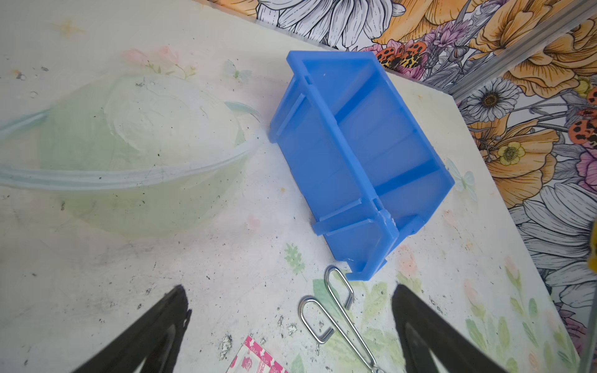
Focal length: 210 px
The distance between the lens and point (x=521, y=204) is 582 millimeters.
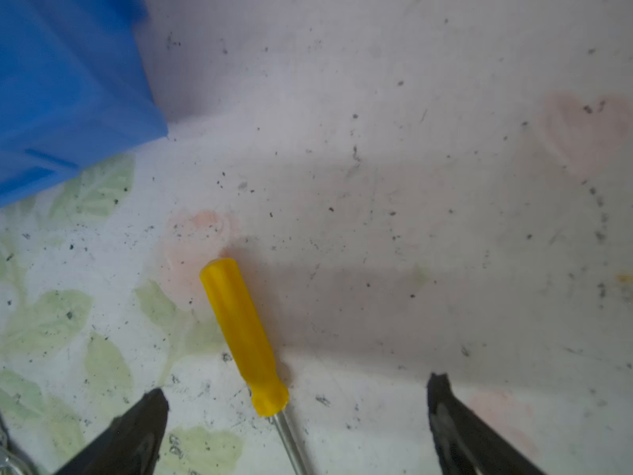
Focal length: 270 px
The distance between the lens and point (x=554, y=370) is 122 millimeters.
